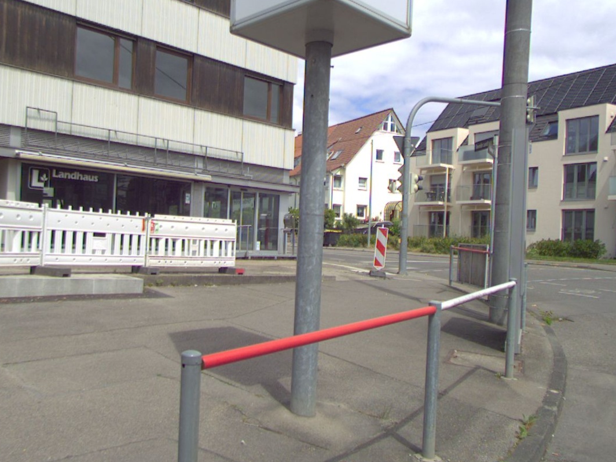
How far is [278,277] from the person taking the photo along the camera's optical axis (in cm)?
1254

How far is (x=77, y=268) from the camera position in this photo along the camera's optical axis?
10.4 metres

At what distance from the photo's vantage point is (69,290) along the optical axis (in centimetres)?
854

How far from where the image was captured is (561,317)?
416 inches

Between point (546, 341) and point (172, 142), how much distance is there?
11968 millimetres

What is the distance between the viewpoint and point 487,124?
43033mm

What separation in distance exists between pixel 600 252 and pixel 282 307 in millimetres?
31012

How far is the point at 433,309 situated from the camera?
1002 centimetres

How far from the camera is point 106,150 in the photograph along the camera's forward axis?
1525 centimetres

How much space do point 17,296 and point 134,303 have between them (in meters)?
1.68

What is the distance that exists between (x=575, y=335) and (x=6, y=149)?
12.2 meters

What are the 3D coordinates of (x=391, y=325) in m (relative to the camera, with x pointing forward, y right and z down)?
(8.26, 1.15, 1.28)

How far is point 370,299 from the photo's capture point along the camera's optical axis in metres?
10.6

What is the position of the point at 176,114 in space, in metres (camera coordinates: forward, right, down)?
(16.87, -3.95, -3.36)

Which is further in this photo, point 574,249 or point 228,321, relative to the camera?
point 574,249

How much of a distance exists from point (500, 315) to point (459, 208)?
3643 centimetres

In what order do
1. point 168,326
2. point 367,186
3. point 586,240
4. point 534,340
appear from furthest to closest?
point 367,186, point 586,240, point 534,340, point 168,326

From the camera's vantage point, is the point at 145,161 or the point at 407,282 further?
the point at 145,161

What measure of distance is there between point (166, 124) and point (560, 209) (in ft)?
98.0

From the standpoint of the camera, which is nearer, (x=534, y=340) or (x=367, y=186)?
(x=534, y=340)

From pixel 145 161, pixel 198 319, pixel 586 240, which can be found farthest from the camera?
pixel 586 240

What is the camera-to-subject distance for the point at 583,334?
29.5 ft

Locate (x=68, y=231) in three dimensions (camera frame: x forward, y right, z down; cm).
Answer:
(930, -406, 1)
